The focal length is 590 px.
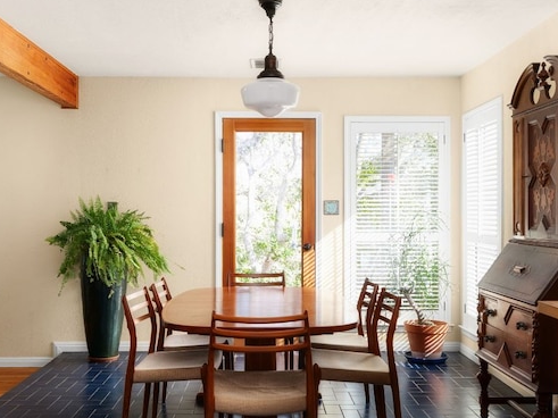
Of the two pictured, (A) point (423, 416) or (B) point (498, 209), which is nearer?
(A) point (423, 416)

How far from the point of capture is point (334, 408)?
155 inches

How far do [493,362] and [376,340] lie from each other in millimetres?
734

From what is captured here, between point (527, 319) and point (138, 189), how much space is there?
3.62m

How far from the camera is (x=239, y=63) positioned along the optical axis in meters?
5.01

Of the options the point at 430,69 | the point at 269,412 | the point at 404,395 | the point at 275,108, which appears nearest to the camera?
the point at 269,412

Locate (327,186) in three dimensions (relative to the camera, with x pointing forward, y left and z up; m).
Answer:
(5.57, -0.46, 0.21)

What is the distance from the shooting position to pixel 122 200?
18.1 ft

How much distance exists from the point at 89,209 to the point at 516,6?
3752 millimetres

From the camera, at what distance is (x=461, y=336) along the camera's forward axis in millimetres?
5536

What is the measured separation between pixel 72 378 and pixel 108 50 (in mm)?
2582

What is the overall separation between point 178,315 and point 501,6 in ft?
8.88

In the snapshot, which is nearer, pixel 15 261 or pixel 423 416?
pixel 423 416

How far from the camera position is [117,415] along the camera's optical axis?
3.76 m

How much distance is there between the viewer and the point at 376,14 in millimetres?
3849

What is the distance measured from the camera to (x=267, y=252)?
5580 mm

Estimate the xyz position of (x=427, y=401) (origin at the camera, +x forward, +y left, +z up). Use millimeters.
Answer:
(4067, -1018, -1317)

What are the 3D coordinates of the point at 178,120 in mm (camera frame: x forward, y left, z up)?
(5537, 934, 822)

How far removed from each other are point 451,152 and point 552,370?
2.86 metres

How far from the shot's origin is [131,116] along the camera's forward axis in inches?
217

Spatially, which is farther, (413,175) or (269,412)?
(413,175)

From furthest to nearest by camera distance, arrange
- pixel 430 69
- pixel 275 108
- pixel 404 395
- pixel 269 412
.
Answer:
1. pixel 430 69
2. pixel 404 395
3. pixel 275 108
4. pixel 269 412

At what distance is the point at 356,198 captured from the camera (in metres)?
5.58
